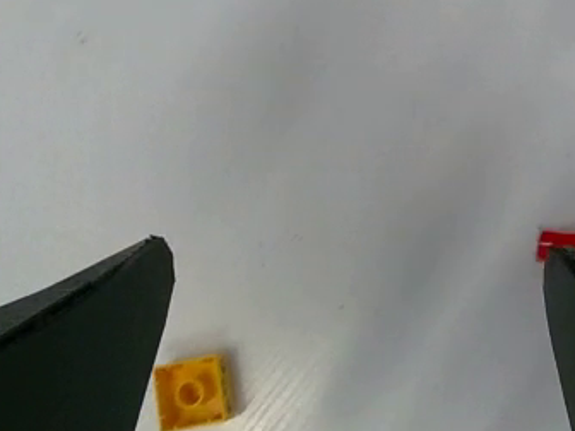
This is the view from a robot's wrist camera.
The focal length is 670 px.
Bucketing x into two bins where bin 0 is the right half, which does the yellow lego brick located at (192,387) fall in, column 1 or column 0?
column 1
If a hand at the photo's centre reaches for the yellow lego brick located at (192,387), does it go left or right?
left
